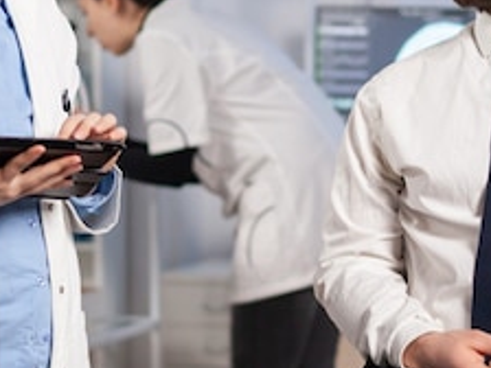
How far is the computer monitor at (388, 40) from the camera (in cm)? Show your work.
Edge pixels: (337, 111), (467, 14)
True size ≈ 38.3 cm
Size in pixels = √((467 - 337)² + (111 - 14)²) = 162 px
Focal length ≈ 2020 px
Depth = focal length × true size / size in pixels = 2020 × 38.3 / 162 = 477.6 cm
